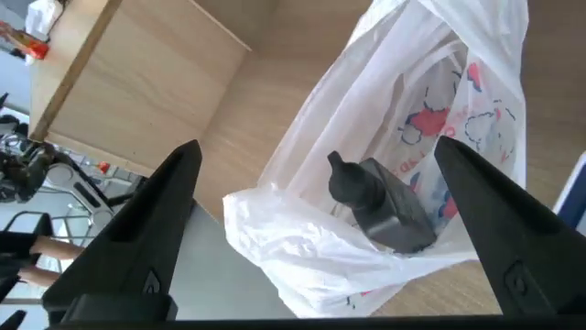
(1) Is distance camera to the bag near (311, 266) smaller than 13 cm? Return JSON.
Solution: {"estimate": false}
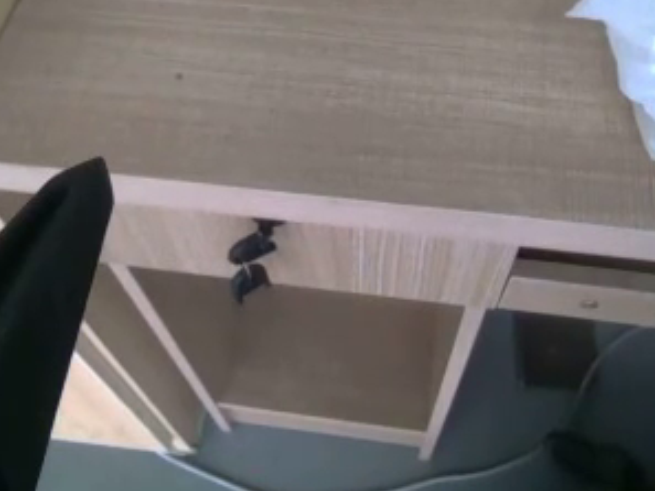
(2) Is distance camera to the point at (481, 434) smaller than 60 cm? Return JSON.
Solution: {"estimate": false}
